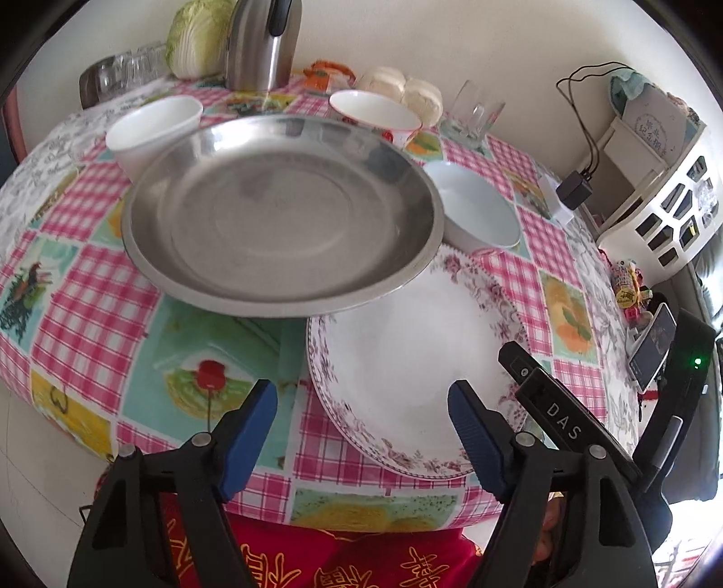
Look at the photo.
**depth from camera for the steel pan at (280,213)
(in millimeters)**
192 mm from the camera.

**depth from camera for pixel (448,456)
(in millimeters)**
157 mm from the camera.

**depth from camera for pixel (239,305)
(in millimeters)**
112 mm from the camera.

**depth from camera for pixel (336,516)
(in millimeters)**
137 mm from the camera.

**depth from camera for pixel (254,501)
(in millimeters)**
128 mm from the camera.

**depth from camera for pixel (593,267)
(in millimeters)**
371 mm from the camera.

